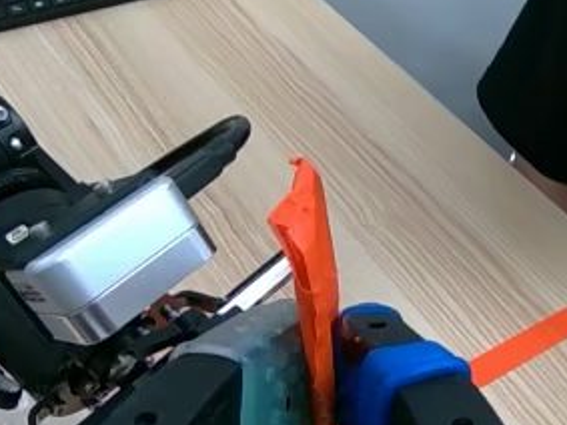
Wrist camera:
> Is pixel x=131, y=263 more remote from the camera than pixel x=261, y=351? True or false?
true
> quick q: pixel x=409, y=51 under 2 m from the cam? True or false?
true
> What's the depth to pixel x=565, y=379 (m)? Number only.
0.470
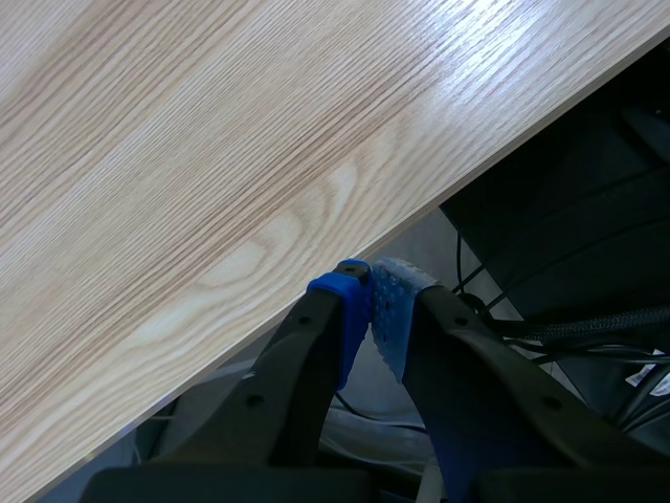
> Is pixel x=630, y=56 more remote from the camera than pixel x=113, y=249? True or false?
false
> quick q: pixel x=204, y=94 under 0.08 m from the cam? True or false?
false
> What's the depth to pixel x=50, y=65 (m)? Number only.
0.229
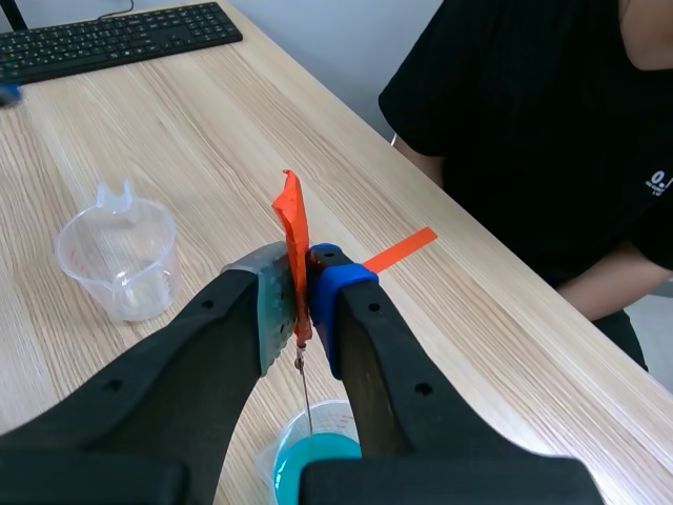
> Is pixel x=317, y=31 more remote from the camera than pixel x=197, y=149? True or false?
true
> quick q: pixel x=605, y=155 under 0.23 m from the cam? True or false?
false
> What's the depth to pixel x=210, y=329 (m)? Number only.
0.080
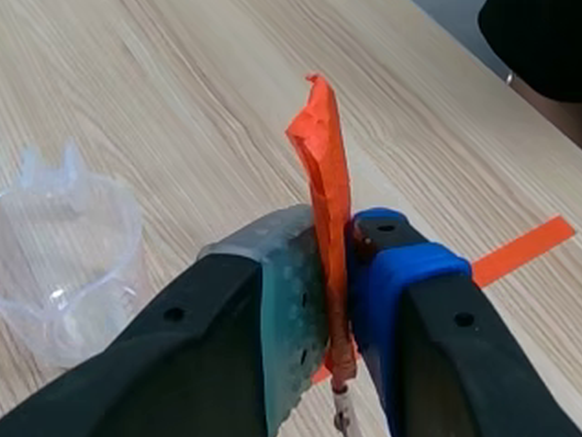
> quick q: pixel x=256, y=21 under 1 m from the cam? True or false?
true
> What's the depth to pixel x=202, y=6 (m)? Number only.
0.685
